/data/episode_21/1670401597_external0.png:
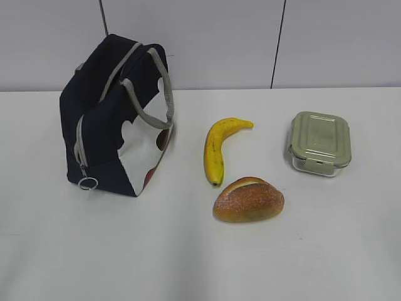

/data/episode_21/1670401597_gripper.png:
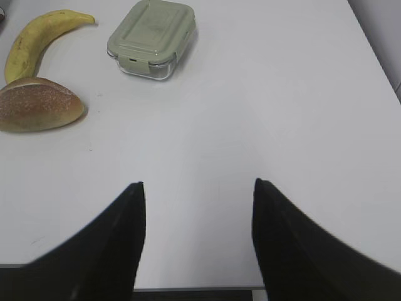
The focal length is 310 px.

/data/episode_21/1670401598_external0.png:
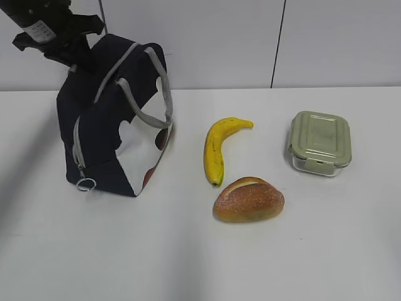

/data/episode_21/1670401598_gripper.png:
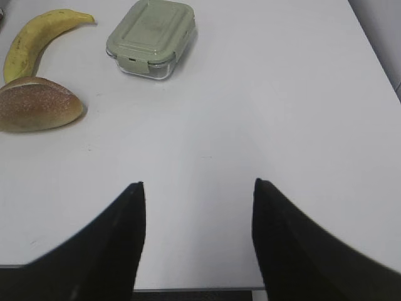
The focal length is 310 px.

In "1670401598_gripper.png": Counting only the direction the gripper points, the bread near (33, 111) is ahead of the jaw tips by 10 inches.
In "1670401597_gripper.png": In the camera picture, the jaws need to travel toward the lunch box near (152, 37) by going up.
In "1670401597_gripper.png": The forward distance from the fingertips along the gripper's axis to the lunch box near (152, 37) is 14 inches.
